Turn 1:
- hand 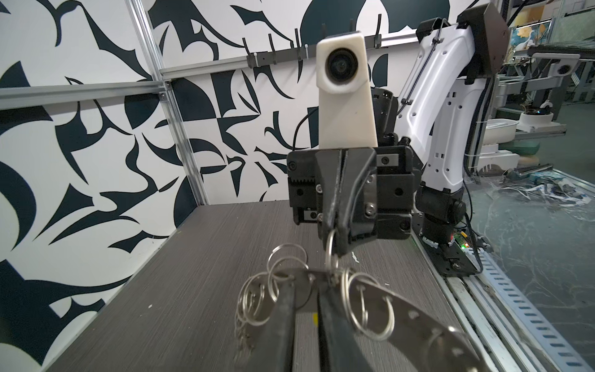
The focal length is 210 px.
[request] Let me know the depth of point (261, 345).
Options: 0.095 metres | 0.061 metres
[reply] 0.061 metres
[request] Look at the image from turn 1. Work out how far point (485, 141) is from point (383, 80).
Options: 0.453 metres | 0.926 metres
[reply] 0.453 metres
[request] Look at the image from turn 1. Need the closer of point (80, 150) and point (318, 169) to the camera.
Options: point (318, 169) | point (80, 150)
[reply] point (318, 169)
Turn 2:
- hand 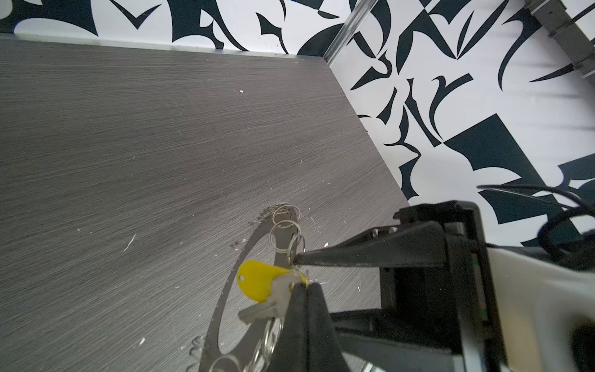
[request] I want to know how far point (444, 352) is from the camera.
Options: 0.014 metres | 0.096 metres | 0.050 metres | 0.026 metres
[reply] 0.096 metres
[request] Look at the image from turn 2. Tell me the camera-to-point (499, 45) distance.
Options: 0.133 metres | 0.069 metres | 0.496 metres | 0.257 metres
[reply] 0.496 metres
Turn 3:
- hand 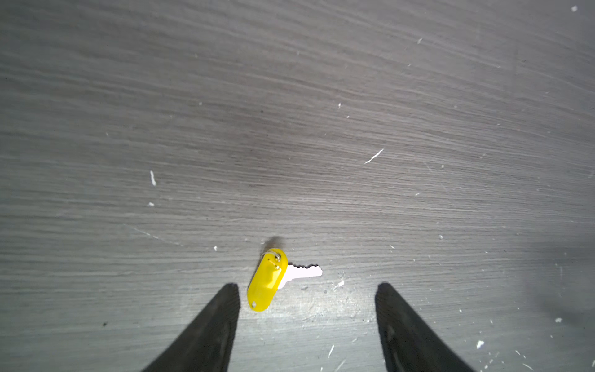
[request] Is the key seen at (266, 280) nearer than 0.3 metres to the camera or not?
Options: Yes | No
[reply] Yes
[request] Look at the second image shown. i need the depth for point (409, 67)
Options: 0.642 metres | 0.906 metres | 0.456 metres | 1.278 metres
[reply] 0.642 metres
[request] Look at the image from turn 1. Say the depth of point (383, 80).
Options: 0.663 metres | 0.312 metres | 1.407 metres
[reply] 0.663 metres
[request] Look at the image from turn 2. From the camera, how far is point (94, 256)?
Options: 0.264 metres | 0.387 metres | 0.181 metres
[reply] 0.264 metres
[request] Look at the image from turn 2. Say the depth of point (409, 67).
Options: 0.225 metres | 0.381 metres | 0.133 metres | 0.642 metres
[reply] 0.642 metres
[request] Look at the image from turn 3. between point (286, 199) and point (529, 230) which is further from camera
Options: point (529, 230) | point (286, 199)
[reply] point (529, 230)
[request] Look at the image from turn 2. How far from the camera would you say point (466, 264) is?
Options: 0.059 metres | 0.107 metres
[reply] 0.107 metres
